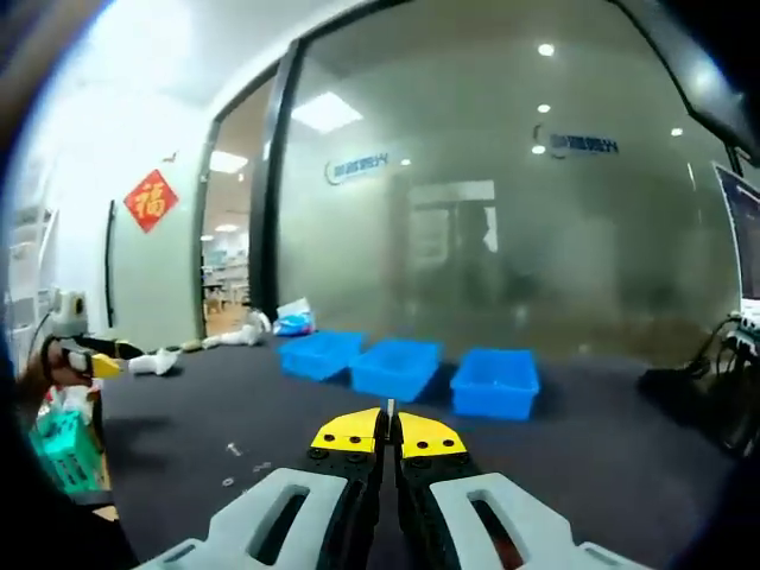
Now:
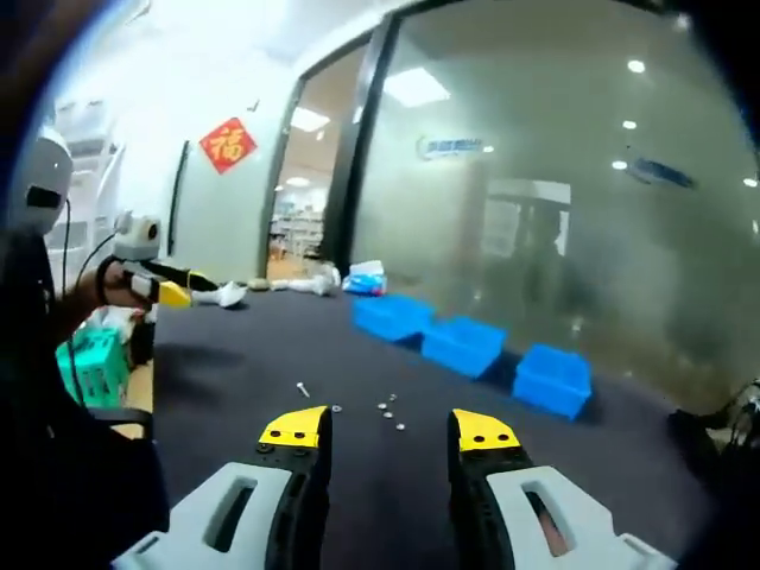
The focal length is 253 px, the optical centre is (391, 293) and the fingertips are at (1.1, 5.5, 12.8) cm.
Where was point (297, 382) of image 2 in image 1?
[229, 443]
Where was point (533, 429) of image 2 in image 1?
[482, 443]
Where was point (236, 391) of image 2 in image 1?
[179, 460]
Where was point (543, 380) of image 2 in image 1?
[484, 388]
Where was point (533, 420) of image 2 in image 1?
[481, 433]
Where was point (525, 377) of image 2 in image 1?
[463, 390]
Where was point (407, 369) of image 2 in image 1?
[340, 407]
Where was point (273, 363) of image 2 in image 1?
[211, 427]
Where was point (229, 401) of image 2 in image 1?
[174, 471]
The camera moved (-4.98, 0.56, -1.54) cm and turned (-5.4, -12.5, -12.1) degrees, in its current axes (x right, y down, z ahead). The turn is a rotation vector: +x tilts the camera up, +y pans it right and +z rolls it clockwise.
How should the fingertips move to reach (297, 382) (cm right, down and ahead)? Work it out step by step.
Match in image 1: (229, 443)
Lens distortion: too large to triangulate
Estimated depth ≈ 29.0 cm
Right of the camera ≈ -11.9 cm
Down from the camera ≈ 11.3 cm
From the fingertips = (right, down, depth) - fingertips = (-11.9, 11.3, 29.0) - (1.1, 5.5, 12.8) = (-13.0, 5.8, 16.2) cm
Between the fingers? no
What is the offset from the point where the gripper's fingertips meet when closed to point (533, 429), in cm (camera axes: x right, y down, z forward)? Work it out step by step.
Match in image 1: (482, 443)
Lens distortion: too large to triangulate
Estimated depth ≈ 24.7 cm
Right of the camera ≈ 17.9 cm
Down from the camera ≈ 17.1 cm
From the fingertips = (right, down, depth) - fingertips = (17.9, 17.1, 24.7) - (1.1, 5.5, 12.8) = (16.8, 11.6, 11.9) cm
Between the fingers? no
